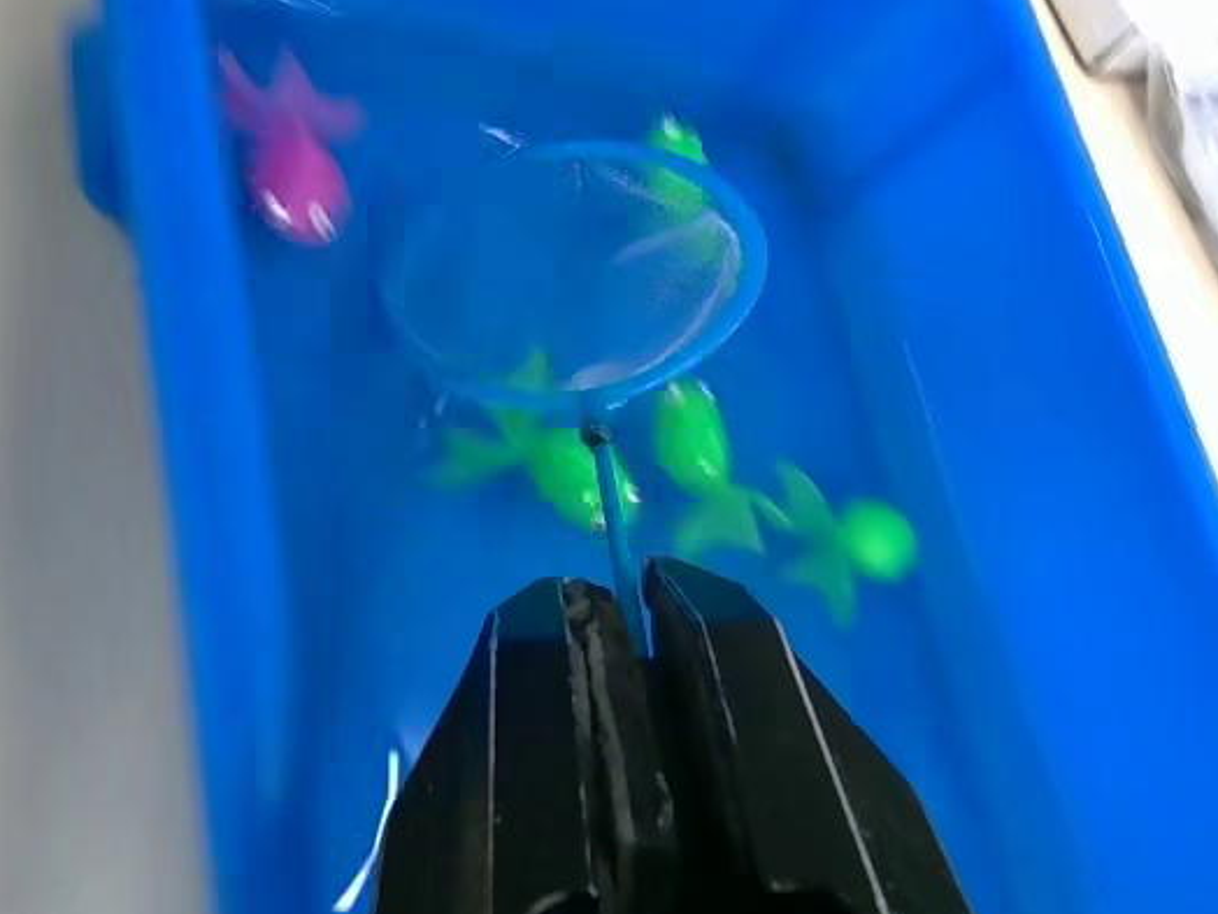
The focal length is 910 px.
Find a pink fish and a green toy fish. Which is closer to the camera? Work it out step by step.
Pink fish: at (291, 122), depth ≈ 17.3 cm
Green toy fish: at (865, 540), depth ≈ 20.7 cm
Depths: 17.3 < 20.7
Answer: pink fish
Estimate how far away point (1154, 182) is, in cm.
35.5
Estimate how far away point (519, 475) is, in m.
0.179
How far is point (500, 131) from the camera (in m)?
0.200
